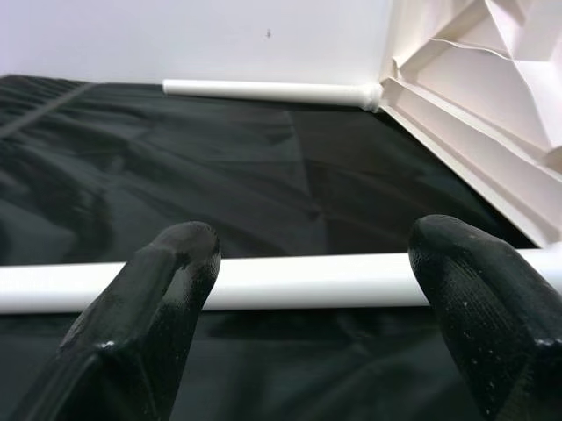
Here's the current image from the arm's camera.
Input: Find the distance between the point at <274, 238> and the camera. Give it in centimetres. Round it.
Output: 24
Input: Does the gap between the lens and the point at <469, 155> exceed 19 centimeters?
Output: Yes
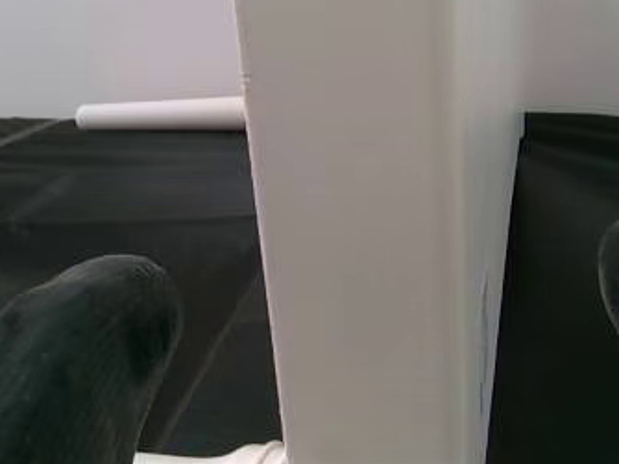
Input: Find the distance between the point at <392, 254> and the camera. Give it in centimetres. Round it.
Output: 11
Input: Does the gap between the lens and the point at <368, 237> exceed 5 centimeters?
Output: Yes
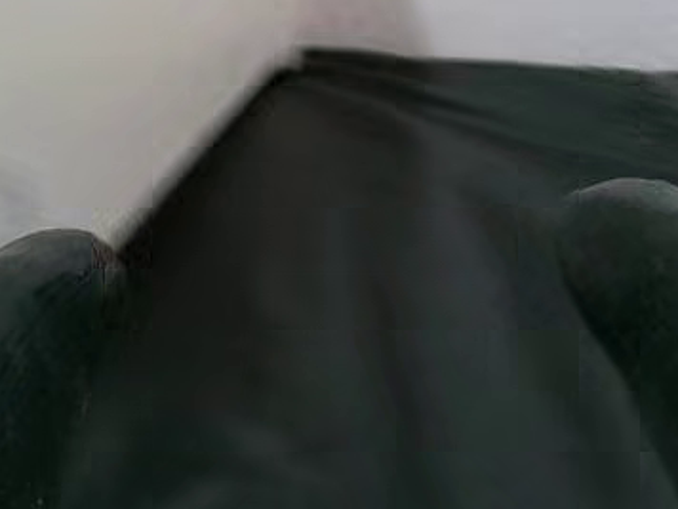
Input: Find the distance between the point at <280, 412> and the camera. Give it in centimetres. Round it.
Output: 21
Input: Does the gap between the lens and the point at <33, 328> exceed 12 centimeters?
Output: No
